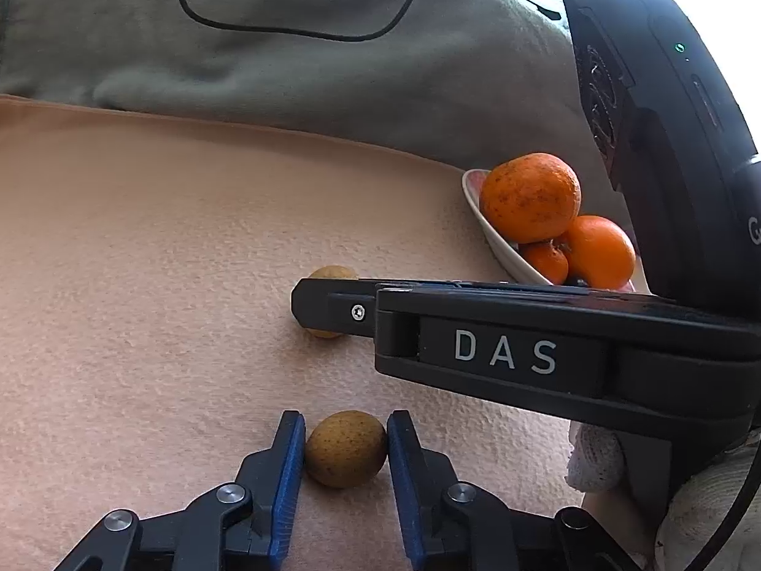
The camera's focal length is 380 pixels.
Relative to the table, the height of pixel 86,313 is 0 inches.
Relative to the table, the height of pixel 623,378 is 4 inches.
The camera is 5 inches above the table.
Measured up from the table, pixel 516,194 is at 2 inches.
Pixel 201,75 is 2 inches above the table.
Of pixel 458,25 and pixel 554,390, pixel 458,25 is higher.
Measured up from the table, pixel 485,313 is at 3 inches.
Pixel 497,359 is 3 inches above the table.
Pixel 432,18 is 5 inches above the table.
